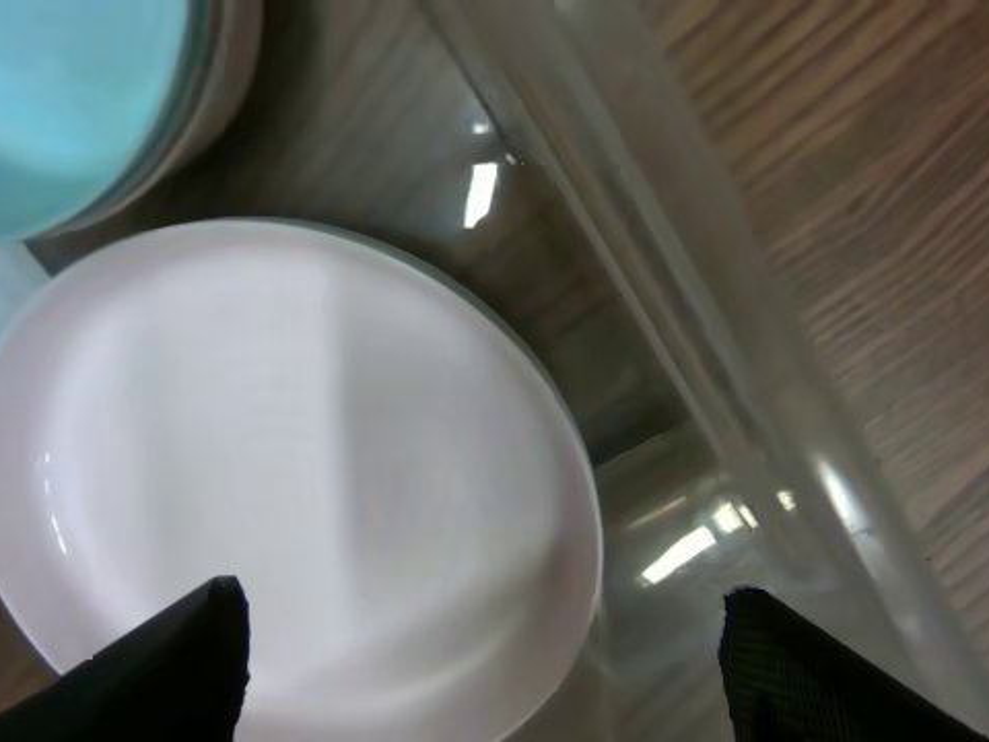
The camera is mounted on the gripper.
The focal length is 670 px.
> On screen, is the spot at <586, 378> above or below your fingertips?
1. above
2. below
1
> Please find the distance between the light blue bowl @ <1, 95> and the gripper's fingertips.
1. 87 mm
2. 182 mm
2
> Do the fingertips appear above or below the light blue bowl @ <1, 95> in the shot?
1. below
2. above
1
